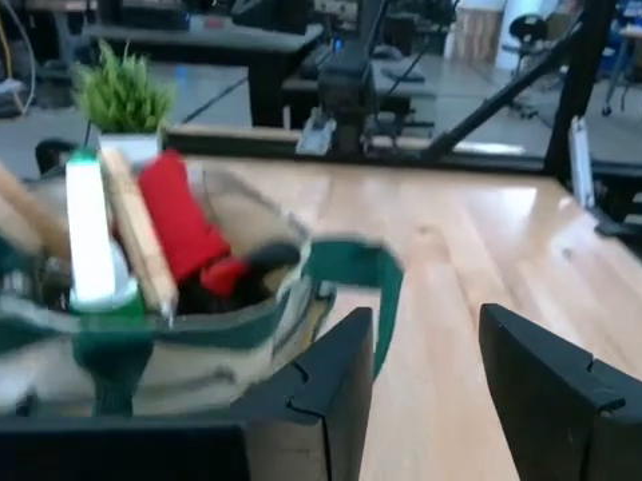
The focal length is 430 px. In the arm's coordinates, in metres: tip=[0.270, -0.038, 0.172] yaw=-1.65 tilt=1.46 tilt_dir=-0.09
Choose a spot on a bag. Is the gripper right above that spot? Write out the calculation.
Bag: pixel (48, 361)
Going straight down, the gripper lands: below the picture
Offset right in the picture: about -0.129 m
Offset up in the picture: about 0.031 m
Picture right, in the arm's axes = (cos(yaw), sin(yaw)) = (cos(-1.65), sin(-1.65)) = (-0.079, -0.997)
Picture up, in the arm's axes = (-sin(yaw), cos(yaw)) = (0.997, -0.079)
Move = offset right * picture right + offset up * picture up = -0.129 * (-0.079, -0.997) + 0.031 * (0.997, -0.079) = (0.041, 0.126) m
Goal = tip + move = (0.270, -0.038) + (0.041, 0.126) = (0.311, 0.088) m
Length of the move = sqrt(0.041^2 + 0.126^2) = 0.133 m
Lined up (within 0.02 m)? 0.133 >= 0.02, so no
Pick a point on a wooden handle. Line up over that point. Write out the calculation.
Wooden handle: pixel (146, 258)
Going straight down, the gripper lands: below the picture
Offset right in the picture: about -0.128 m
Offset up in the picture: about 0.103 m
Picture right, in the arm's axes = (cos(yaw), sin(yaw)) = (cos(-1.65), sin(-1.65)) = (-0.079, -0.997)
Picture up, in the arm's axes = (-sin(yaw), cos(yaw)) = (0.997, -0.079)
Move = offset right * picture right + offset up * picture up = -0.128 * (-0.079, -0.997) + 0.103 * (0.997, -0.079) = (0.113, 0.119) m
Goal = tip + move = (0.270, -0.038) + (0.113, 0.119) = (0.383, 0.081) m
Length of the move = sqrt(0.113^2 + 0.119^2) = 0.164 m
Lined up before the move (within 0.02 m)? 0.164 >= 0.02, so no
